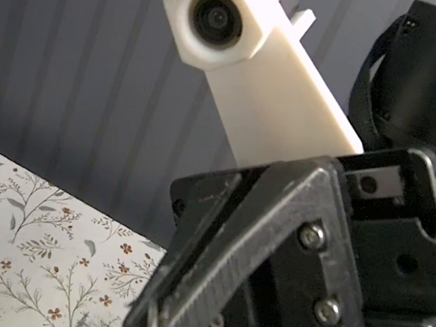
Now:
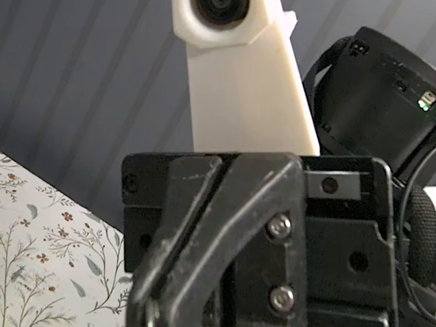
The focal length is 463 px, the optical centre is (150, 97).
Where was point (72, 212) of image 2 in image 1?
[130, 242]
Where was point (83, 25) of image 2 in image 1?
[125, 45]
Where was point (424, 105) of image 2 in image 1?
moved
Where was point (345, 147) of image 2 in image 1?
moved
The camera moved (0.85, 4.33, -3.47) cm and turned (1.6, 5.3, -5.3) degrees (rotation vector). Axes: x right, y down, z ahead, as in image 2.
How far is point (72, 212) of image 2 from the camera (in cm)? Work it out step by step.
In image 1: (130, 242)
Lens distortion: small, but non-square pixels can throw off triangulation
Depth ≈ 63.5 cm
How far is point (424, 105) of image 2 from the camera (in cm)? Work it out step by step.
In image 1: it moved, so can't triangulate
Depth ≈ 22.7 cm
